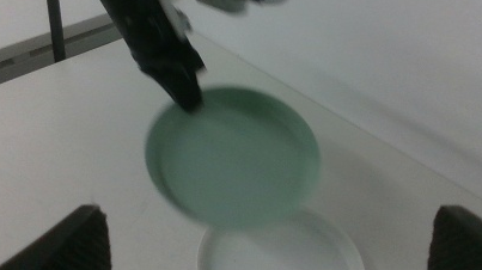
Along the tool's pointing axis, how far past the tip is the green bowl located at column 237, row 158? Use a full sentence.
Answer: Depth-wise, along the approach, the green bowl located at column 237, row 158 lies in front of the fingers by 41.1 cm.
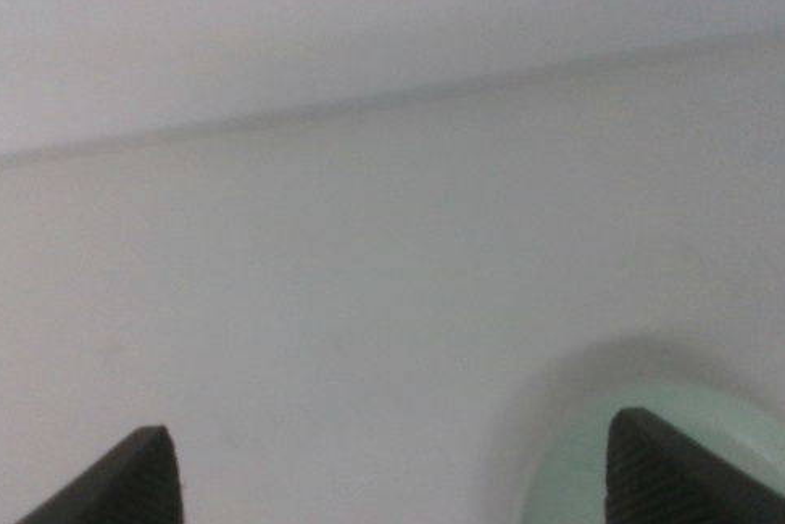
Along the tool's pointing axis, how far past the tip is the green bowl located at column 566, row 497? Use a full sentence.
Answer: Depth-wise, along the approach, the green bowl located at column 566, row 497 lies in front of the fingers by 19.3 cm.
